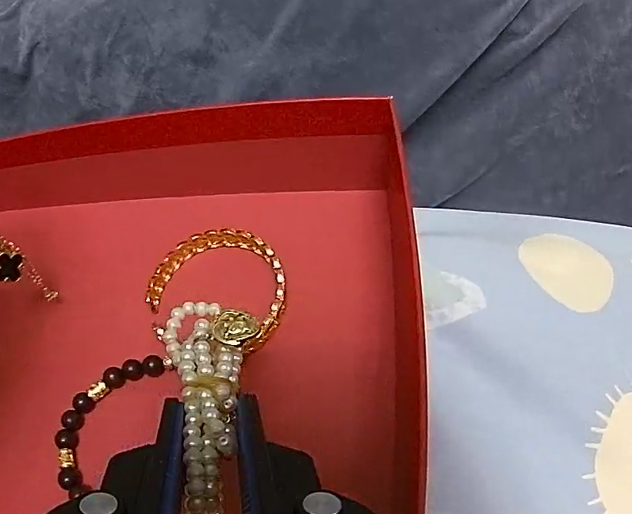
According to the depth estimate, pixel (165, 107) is 598 mm from the camera.
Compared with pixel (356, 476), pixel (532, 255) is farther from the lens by 57 mm.
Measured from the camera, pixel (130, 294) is 193 mm away.
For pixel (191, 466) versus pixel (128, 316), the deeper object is pixel (128, 316).
